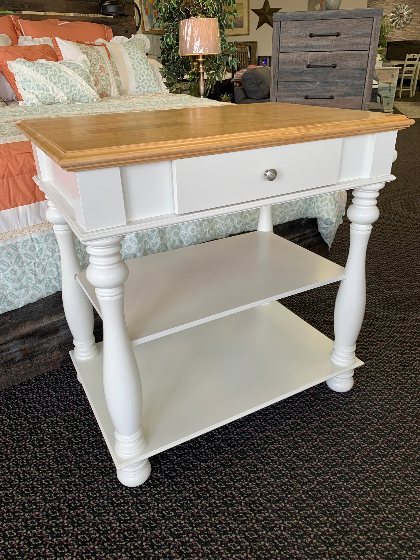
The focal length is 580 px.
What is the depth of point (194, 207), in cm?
128.6
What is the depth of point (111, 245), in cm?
123.1
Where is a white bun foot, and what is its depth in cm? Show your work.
Position in the image: (134, 474)
Endpoints: (119, 480), (150, 466)
Size in pixels = sqrt((150 - 119)^2 + (480 - 466)^2) = 34 px
Real size ≈ 8.9 cm
Depth = focal length * real size / size in pixels = 580 * 8.9 / 34 = 151.8 cm
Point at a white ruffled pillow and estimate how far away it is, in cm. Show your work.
Position in the image: (53, 82)
Endpoints: (9, 69), (94, 88)
Size in pixels = sqrt((94 - 9)^2 + (88 - 69)^2) = 87 px
Real size ≈ 42.4 cm
Depth = focal length * real size / size in pixels = 580 * 42.4 / 87 = 282.7 cm
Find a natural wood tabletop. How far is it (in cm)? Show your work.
Position in the image: (195, 131)
Endpoints: (33, 142), (411, 120)
Size in pixels = sqrt((411 - 33)^2 + (142 - 120)^2) = 379 px
Real size ≈ 87.6 cm
Depth = focal length * real size / size in pixels = 580 * 87.6 / 379 = 134.1 cm
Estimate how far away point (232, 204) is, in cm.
133.8
